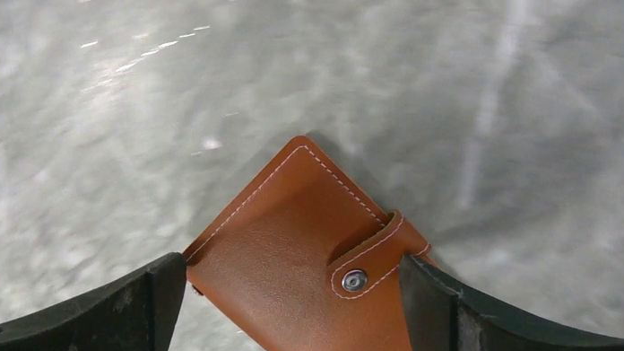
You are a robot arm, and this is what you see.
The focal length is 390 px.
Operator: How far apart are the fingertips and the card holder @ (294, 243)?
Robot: It measures 0.3 in.
